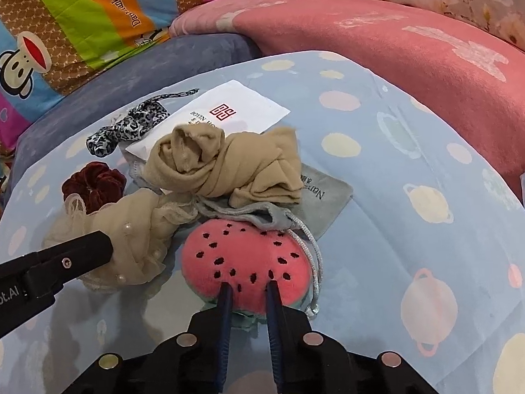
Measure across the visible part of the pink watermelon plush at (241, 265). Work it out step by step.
Actual size ≈ 6.9 cm
Opposite edges: (182, 249), (309, 285)
Size in the image = √((309 - 182)² + (285 - 249)²) = 132 px
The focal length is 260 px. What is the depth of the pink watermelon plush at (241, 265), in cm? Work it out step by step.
Distance from the camera = focal length · actual size / size in the image = 260 · 6.9 / 132 = 13.6 cm
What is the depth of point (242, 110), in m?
0.180
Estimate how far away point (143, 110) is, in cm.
18.8
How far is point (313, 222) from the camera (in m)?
0.164
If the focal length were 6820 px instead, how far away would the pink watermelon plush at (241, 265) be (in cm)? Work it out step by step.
Distance from the camera = focal length · actual size / size in the image = 6820 · 6.9 / 132 = 356.5 cm
